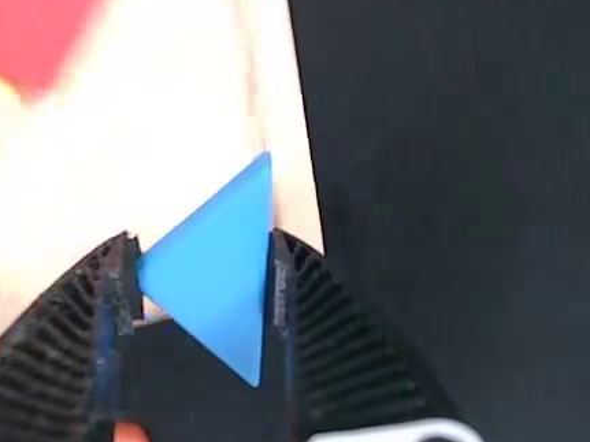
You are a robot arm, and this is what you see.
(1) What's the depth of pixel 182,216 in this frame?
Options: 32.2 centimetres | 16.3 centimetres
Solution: 16.3 centimetres
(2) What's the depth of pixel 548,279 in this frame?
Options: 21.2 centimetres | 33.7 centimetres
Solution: 21.2 centimetres
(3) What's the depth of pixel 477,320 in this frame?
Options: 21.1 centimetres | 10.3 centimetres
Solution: 21.1 centimetres
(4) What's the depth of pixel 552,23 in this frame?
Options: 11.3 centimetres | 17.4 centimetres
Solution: 17.4 centimetres
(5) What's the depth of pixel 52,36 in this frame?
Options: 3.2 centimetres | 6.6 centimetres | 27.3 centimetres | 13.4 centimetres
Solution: 13.4 centimetres
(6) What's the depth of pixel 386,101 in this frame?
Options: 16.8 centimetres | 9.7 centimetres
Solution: 16.8 centimetres
